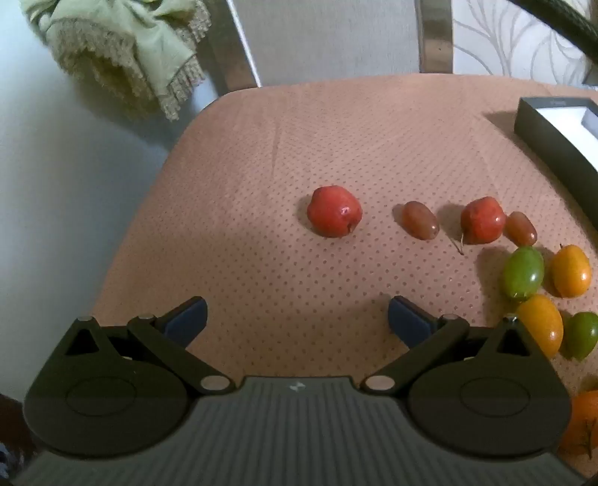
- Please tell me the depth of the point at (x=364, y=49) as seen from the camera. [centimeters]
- Roughly 36 cm from the viewpoint.
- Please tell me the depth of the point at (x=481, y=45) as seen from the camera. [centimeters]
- Roughly 34 cm from the viewpoint.
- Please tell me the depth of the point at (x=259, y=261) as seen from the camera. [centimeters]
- Roughly 20 cm from the viewpoint.
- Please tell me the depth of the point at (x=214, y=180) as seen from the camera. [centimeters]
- Roughly 26 cm from the viewpoint.
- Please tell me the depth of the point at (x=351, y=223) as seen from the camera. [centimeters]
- Roughly 19 cm from the viewpoint.
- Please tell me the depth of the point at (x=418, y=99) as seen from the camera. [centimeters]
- Roughly 30 cm from the viewpoint.
